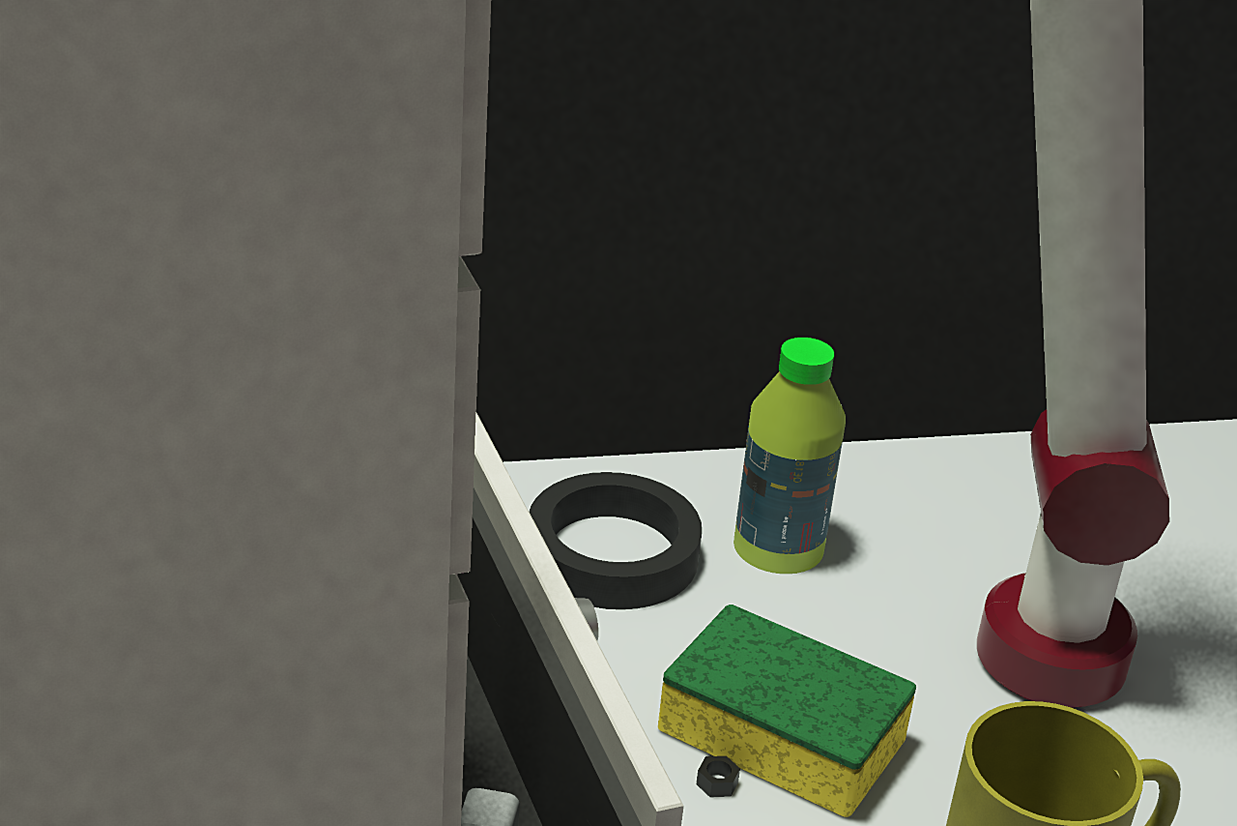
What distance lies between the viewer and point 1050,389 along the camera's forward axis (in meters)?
0.955

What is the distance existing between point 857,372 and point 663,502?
349mm

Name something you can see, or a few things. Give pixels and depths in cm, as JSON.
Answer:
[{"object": "sponge", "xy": [787, 708], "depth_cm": 95.3}]

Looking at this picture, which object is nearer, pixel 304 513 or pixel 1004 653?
pixel 304 513

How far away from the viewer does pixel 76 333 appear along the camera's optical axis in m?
0.545

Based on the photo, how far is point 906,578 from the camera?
1.116 m

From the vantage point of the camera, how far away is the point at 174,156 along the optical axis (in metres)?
0.526

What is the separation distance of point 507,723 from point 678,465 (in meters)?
0.295

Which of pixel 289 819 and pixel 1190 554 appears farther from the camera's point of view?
pixel 1190 554

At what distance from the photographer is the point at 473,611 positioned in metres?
0.988

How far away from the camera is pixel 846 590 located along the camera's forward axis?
110.3 cm

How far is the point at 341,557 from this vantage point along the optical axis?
62.3cm

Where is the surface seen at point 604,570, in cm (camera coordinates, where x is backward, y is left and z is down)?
(-106.3, 0.8, 8.9)

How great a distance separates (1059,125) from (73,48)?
509 millimetres

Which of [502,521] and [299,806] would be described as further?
[502,521]

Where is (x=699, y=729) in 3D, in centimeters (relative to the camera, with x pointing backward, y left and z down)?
(-97.1, -4.2, 16.5)

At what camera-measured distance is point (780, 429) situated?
3.480 ft

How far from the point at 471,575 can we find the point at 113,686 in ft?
1.224
